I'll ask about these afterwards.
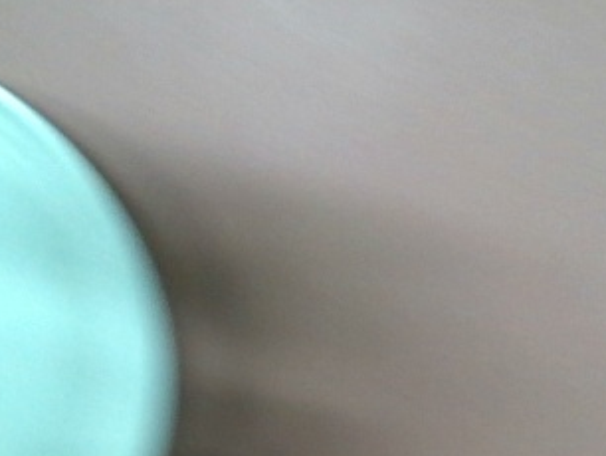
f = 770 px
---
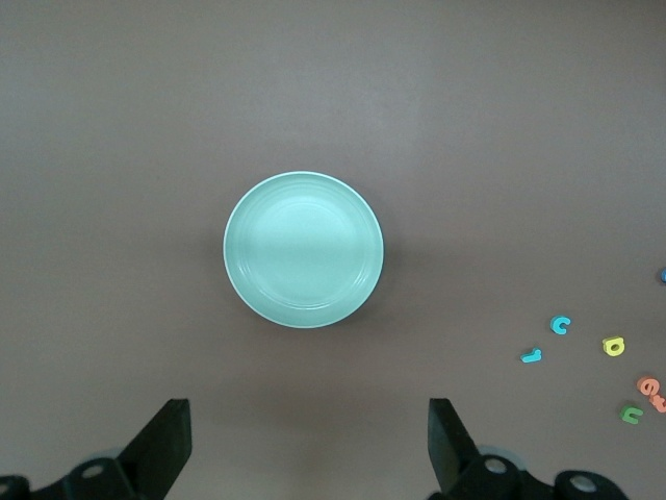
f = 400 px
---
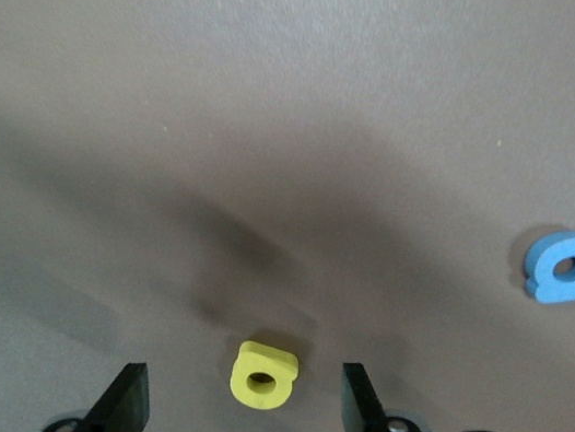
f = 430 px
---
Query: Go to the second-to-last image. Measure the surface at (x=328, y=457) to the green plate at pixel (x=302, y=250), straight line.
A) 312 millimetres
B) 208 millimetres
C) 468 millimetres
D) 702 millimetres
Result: A
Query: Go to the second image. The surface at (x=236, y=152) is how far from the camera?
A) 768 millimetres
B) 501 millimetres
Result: B
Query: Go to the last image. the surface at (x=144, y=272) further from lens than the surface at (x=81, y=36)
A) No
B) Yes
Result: B
